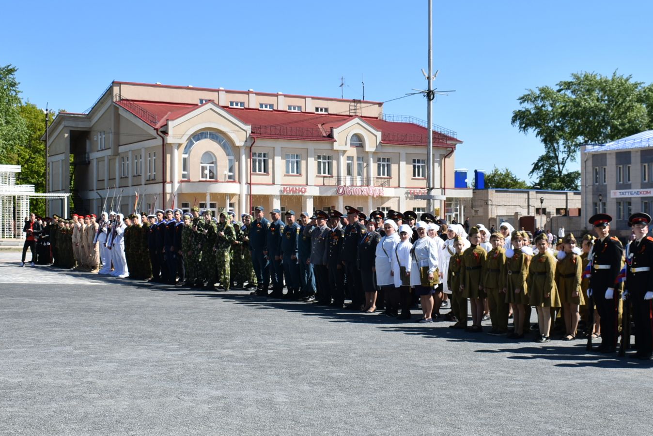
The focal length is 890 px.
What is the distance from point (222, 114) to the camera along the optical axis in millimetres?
56238

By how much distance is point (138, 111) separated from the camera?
5870 centimetres

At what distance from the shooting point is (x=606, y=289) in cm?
1150

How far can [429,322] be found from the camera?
1481 centimetres

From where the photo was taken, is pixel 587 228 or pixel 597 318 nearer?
pixel 597 318

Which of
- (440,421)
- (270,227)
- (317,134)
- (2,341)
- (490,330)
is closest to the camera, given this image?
(440,421)

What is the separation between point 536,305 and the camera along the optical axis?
499 inches

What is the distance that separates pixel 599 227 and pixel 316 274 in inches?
289

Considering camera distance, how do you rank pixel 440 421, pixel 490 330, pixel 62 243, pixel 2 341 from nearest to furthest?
pixel 440 421
pixel 2 341
pixel 490 330
pixel 62 243

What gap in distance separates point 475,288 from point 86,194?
5731cm

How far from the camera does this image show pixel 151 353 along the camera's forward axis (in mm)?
10562

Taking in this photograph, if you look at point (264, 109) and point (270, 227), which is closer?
point (270, 227)

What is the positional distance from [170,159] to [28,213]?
998 cm

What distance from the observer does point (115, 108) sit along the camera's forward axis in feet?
201

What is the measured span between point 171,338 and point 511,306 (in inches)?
222

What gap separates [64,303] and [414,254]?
673 cm

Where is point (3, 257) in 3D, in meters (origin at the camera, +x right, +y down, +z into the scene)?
(-13.32, 1.62, 37.01)

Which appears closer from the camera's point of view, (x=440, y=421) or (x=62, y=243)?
(x=440, y=421)

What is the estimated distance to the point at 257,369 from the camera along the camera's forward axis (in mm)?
9550

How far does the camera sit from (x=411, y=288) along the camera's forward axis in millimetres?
15636

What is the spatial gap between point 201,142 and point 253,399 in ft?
161

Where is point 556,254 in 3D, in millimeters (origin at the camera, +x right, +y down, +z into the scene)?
(3510, 555, 13543)

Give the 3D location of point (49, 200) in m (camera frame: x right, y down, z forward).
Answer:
(-20.53, -1.29, 66.43)
